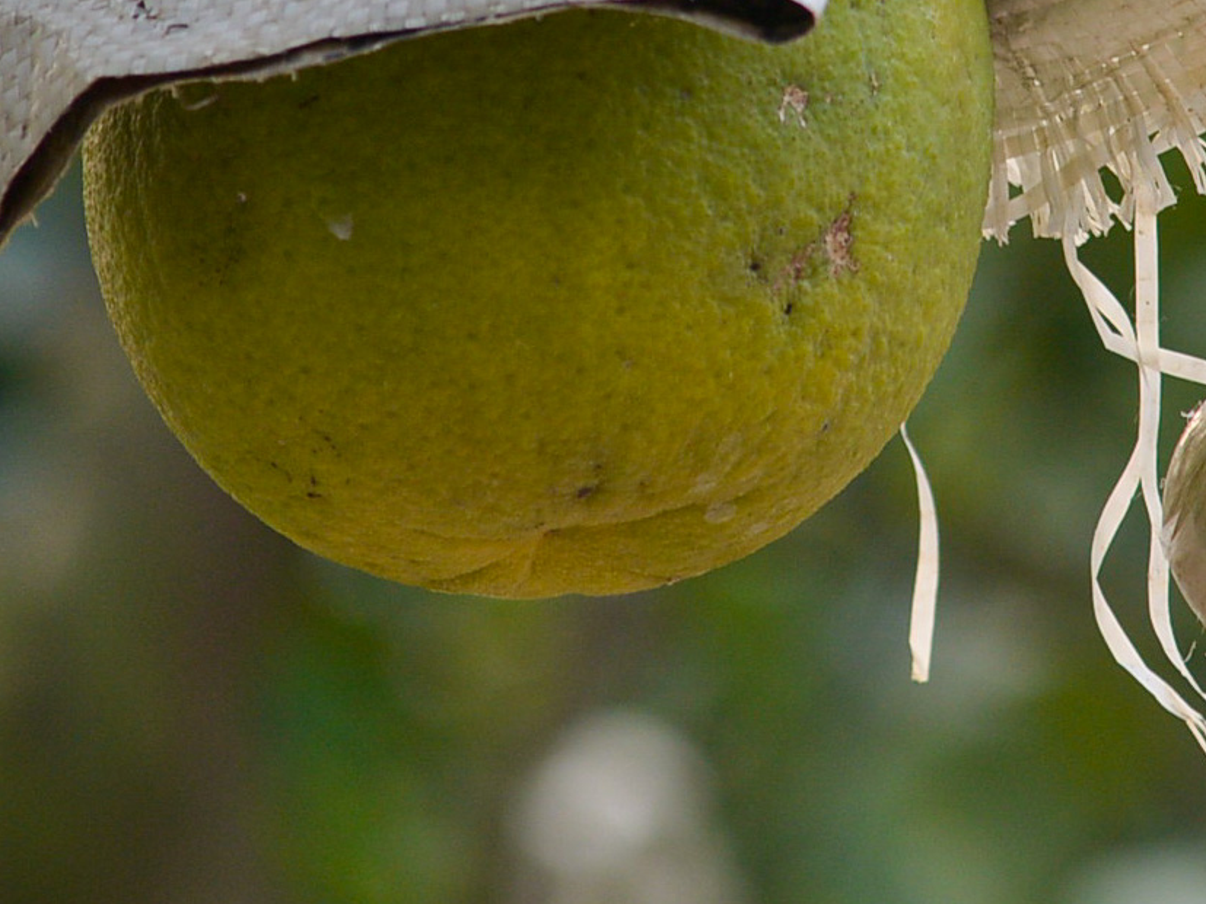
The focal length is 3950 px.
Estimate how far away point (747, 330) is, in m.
0.57
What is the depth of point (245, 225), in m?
0.57
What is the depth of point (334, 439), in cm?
57.3
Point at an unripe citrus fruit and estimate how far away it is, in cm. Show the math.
Location: (569, 266)
Opposite edges: (136, 368), (985, 164)
Size in pixels = sqrt((985 - 136)**2 + (368 - 164)**2) = 873 px
Real size ~ 12.7 cm
Depth = focal length * real size / size in pixels = 3950 * 12.7 / 873 = 57.5 cm
